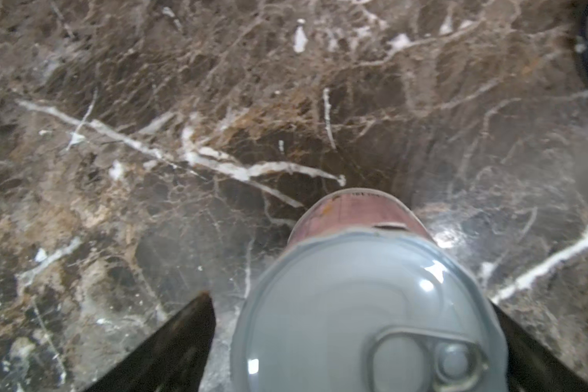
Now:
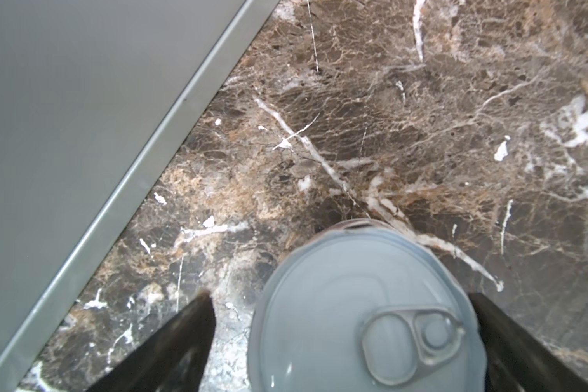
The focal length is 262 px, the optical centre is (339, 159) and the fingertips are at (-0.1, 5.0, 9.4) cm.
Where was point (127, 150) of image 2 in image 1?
out of view
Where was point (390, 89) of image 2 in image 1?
[160, 22]
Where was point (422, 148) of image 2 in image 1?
[219, 75]
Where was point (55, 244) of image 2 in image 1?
out of view
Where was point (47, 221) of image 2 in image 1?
out of view
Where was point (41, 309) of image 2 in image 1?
out of view
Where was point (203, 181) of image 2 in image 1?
[12, 218]
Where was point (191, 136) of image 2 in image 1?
out of view
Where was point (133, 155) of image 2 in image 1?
out of view
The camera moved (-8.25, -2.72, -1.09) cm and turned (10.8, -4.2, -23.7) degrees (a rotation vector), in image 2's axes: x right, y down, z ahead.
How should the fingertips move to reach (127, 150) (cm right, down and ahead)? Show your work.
Match in image 1: out of view, so can't triangulate
Depth by eye ≈ 14.0 cm
Right of the camera = (x - centre x) * depth / focal length = (127 - 339) * 14.0 / 262 = -11.3 cm
Down from the camera = (y - centre y) * depth / focal length = (150 - 159) * 14.0 / 262 = -0.5 cm
Offset = (right, down, depth) - fingertips = (-11.3, -0.5, 14.0) - (-0.1, 5.0, 9.4) = (-11.2, -5.5, 4.6) cm
Between the fingers? no
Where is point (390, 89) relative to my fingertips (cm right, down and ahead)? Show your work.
Match in image 1: (160, 22)
Lens distortion: small
Without the rotation = (160, 22) rotated by (-10.8, 4.2, 23.7) degrees = (252, 35)
Disparity in x = 252 - 390 = -138 px
Pixels from centre = 252 - 339 = -87 px
Depth = (focal length * move right - pixels from centre * move ahead) / disparity = (262 * (-8.25) - (-87) * (-1.09)) / (-138) = (-2161.5 - 94.83) / (-138) = -2256.33 / (-138) = 16.4 cm
Right of the camera ≈ 3.2 cm
Down from the camera ≈ -4.1 cm
Offset = (right, down, depth) - fingertips = (3.2, -4.1, 16.4) - (-0.1, 5.0, 9.4) = (3.3, -9.1, 7.0) cm
Between the fingers? no
